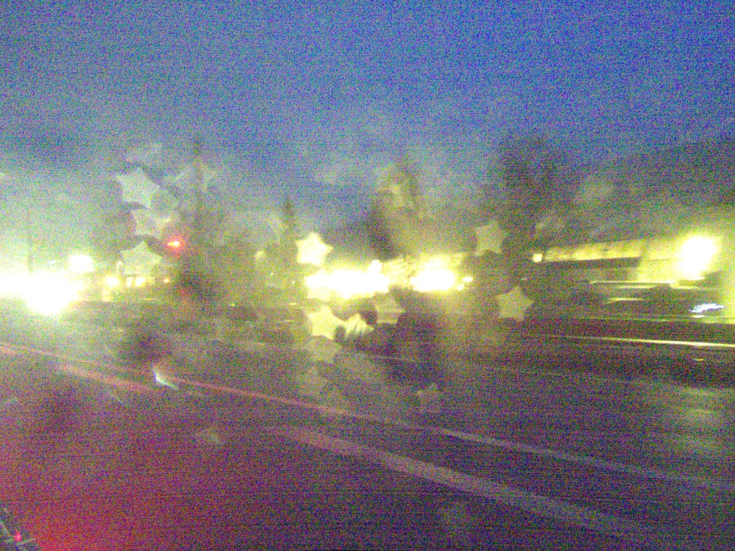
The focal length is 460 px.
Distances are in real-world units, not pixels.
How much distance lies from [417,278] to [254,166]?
47.8 m

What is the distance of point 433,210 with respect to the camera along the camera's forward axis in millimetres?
49343

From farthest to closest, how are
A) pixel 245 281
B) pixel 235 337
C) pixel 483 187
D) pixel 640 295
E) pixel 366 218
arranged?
pixel 245 281
pixel 366 218
pixel 483 187
pixel 640 295
pixel 235 337

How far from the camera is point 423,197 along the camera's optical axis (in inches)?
1849

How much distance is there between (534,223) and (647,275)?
65.7ft

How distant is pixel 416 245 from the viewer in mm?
51727

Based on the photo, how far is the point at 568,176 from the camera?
4906 centimetres

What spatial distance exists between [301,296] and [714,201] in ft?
153

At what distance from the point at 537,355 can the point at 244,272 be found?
71.8 m

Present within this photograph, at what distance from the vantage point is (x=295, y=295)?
62.9 m

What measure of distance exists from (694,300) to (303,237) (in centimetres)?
4497

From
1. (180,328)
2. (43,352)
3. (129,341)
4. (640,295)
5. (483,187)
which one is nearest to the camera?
(43,352)

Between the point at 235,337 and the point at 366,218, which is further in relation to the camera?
the point at 366,218

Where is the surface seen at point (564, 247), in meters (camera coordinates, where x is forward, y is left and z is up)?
(47.51, -20.09, 2.84)

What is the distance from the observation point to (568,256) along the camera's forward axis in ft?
161

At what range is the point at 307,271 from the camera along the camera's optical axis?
6578cm

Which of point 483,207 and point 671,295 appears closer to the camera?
point 671,295

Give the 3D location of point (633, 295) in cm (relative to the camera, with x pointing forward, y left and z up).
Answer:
(4490, -2550, -182)

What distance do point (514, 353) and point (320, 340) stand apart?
4.71 m

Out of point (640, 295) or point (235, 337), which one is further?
point (640, 295)

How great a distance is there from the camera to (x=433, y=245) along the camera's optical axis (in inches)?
1973

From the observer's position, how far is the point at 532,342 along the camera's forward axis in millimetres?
9184

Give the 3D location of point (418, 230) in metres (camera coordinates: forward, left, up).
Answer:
(48.93, -5.45, 4.70)
